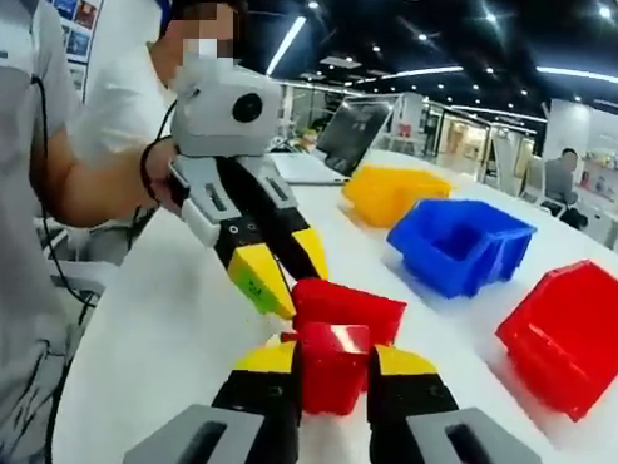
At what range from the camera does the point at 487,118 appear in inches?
182.91

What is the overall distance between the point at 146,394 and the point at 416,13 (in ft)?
12.92

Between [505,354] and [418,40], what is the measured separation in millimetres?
4532

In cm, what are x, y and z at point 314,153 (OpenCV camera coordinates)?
(1.5, -27.3, 89.6)

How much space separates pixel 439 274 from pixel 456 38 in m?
4.13

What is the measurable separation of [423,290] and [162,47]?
65.4 cm

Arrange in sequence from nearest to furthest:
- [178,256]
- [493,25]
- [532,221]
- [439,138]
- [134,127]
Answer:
[178,256], [134,127], [532,221], [493,25], [439,138]

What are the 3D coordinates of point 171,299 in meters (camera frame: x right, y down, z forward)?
(-0.126, 0.061, 0.213)

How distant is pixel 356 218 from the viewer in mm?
433

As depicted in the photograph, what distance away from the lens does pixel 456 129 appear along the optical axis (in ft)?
15.98

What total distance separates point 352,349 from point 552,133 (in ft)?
18.11

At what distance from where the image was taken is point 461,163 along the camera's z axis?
4913mm

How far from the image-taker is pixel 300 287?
0.478 feet

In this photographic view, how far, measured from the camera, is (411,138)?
5344 mm

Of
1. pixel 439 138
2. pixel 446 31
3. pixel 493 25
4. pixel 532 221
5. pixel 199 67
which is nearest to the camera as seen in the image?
pixel 199 67

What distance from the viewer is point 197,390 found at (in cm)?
13.8

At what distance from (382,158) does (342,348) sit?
1171 millimetres

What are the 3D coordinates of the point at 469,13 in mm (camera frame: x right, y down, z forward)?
(1816, -2582, 1856)

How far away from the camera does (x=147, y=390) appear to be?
4.96 inches

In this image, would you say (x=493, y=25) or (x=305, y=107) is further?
(x=305, y=107)

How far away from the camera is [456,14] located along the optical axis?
200.3 centimetres

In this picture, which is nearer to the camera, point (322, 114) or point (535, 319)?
point (535, 319)

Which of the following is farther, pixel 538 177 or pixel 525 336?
pixel 538 177
